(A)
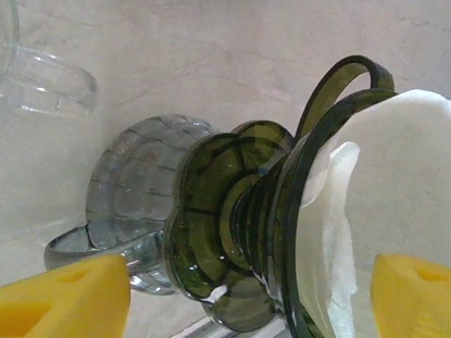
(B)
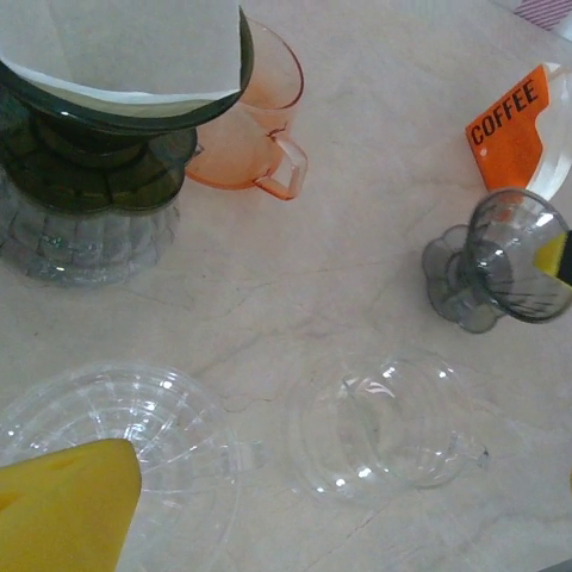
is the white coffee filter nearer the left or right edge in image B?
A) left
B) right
A) left

